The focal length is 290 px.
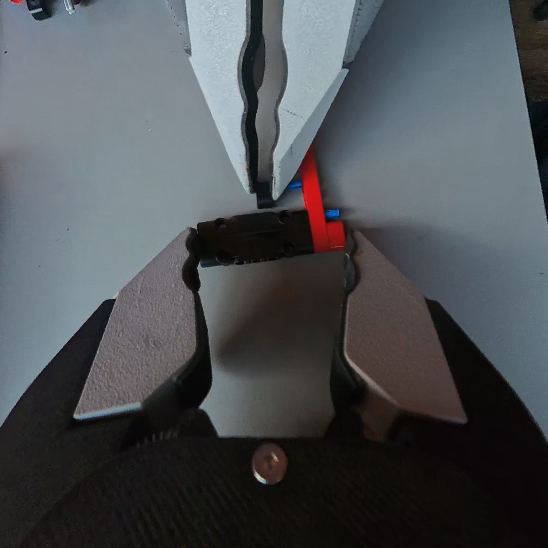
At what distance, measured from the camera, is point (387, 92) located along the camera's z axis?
0.17m

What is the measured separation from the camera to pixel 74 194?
15.8cm

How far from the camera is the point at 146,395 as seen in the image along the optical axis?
65 millimetres

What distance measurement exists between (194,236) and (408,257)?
4.17 inches

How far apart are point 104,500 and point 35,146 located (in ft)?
0.64

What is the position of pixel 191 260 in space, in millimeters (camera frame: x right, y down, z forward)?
(-31, -6, 108)

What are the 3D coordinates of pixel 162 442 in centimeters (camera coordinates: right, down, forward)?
(-2.0, 2.9, 5.4)

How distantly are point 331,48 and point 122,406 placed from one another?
12.7 cm

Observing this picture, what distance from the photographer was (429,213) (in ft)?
0.50

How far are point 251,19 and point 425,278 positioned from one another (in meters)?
0.13

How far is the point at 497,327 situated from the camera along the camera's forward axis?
0.14 metres

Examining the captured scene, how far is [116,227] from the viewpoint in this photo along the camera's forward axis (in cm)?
15.5

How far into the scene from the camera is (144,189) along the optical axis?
158mm

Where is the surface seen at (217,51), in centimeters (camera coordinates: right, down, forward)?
(-2.2, -8.7, 10.9)

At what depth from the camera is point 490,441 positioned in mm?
59

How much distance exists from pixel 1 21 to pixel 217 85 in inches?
7.38

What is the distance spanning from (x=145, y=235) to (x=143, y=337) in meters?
0.09

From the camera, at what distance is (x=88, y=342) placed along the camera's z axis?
0.08 m
